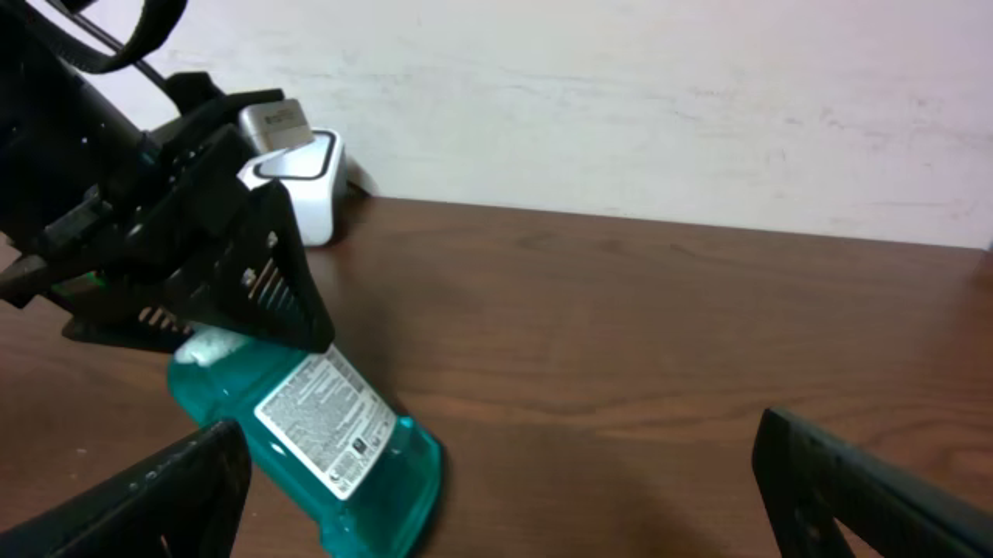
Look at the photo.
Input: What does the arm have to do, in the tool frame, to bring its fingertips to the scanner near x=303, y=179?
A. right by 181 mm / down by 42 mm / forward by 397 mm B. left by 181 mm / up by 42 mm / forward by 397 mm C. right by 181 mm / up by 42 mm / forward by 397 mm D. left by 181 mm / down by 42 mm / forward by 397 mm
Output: D
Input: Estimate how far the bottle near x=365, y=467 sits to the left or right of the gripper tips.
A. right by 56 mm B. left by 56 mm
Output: B
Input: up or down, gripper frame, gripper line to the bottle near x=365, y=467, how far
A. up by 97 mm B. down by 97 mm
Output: B
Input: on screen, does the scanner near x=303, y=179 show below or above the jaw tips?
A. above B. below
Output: A
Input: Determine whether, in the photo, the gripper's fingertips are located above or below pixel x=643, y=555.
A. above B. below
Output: A
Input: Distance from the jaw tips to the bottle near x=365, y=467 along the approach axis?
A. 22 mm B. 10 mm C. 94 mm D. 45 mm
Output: C
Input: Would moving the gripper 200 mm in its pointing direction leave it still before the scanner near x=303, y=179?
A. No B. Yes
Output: B
